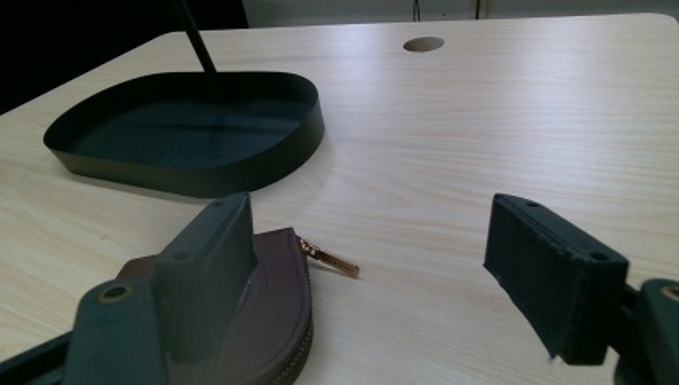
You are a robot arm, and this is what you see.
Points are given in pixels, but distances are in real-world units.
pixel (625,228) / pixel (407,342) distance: 0.136 m
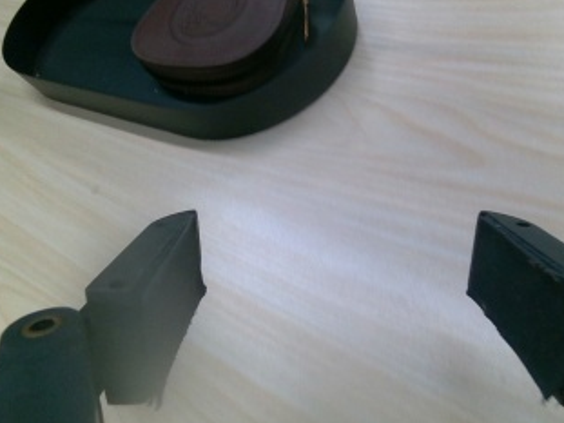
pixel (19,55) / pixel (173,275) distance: 0.347 m
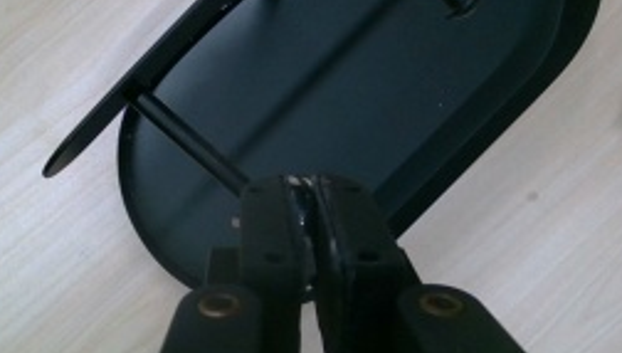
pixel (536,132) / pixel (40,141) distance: 0.283 m
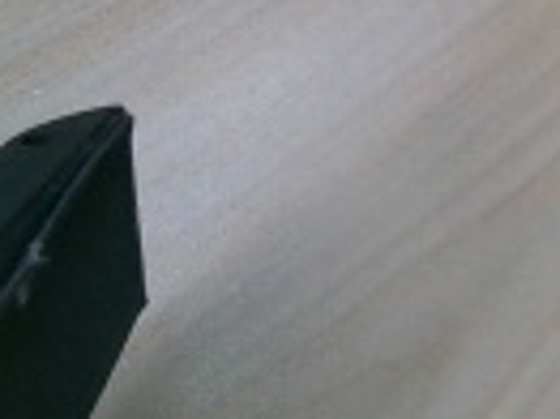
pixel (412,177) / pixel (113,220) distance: 0.067 m
